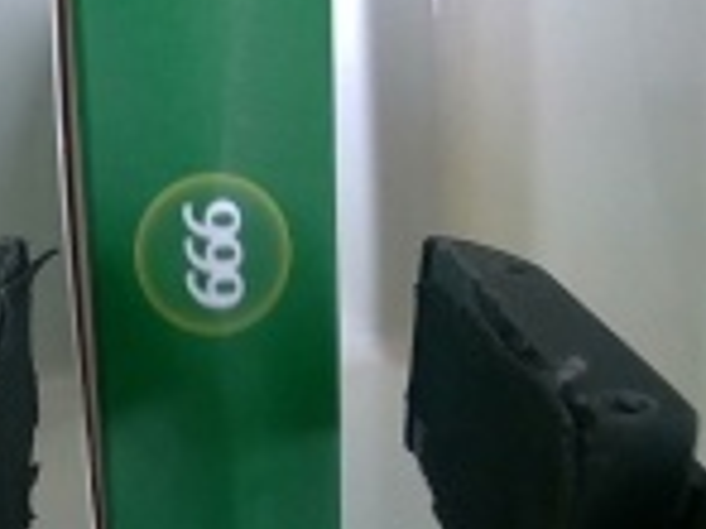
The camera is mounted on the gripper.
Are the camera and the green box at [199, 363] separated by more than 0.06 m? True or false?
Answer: True.
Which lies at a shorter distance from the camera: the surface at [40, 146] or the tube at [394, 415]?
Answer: No tube in this image.
